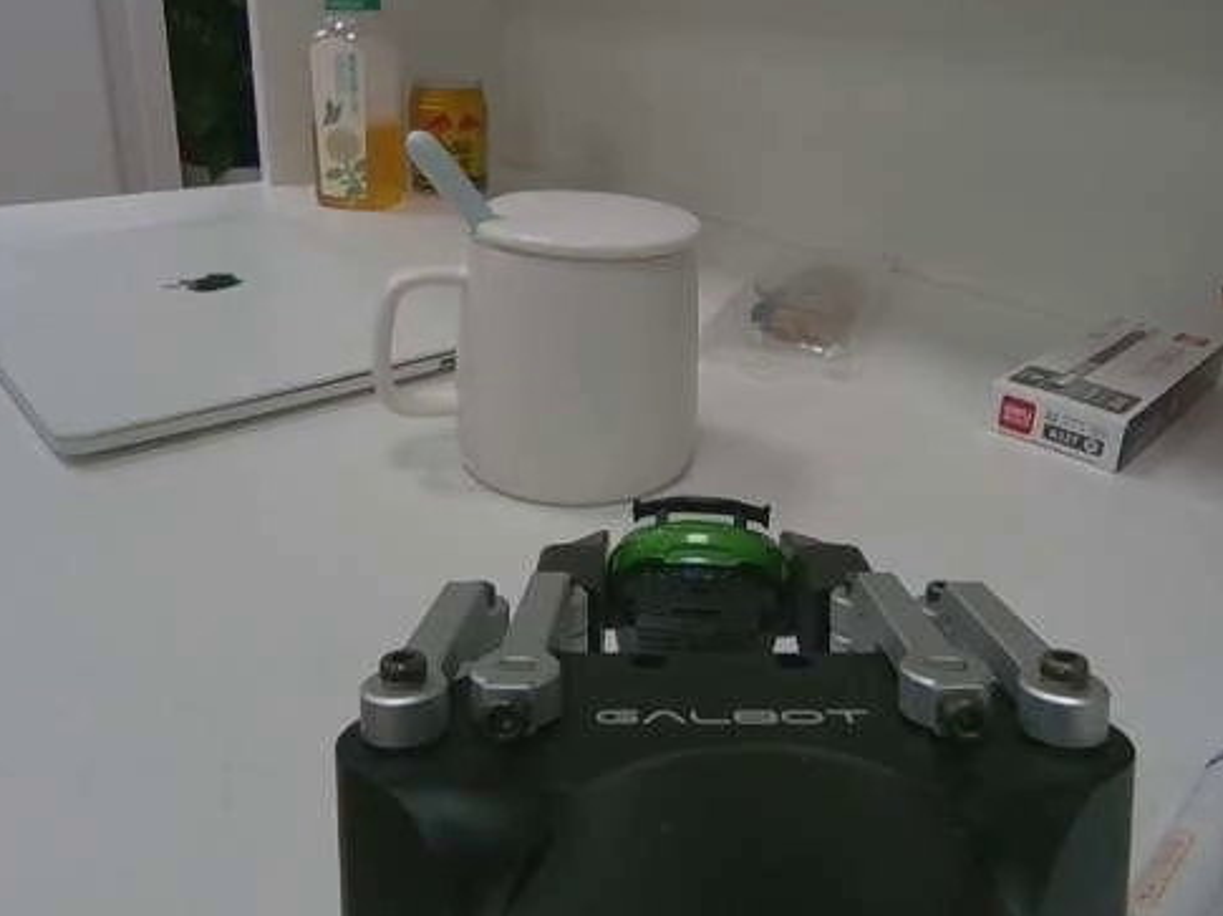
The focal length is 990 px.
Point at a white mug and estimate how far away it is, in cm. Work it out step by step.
Location: (578, 349)
Edge pixels: (374, 348), (699, 348)
Apparent span = 699 - 374 = 325 px
Physical span ≈ 11.6 cm
Distance = focal length · physical span / apparent span = 990 · 11.6 / 325 = 35.3 cm
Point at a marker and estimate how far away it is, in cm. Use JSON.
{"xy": [1191, 839], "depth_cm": 20.6}
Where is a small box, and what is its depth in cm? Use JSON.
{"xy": [1105, 399], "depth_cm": 41.1}
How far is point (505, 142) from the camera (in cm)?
97.0
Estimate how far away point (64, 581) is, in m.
0.29
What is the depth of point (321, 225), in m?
0.72
